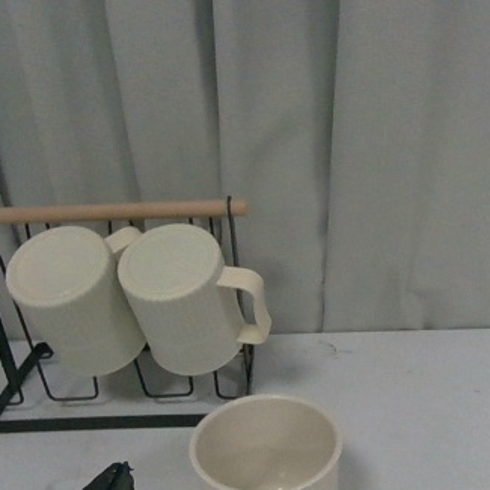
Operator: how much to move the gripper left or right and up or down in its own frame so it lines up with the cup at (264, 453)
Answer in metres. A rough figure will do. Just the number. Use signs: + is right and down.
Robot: [-0.04, 0.22]
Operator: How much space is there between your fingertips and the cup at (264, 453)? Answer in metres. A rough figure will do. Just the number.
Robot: 0.34
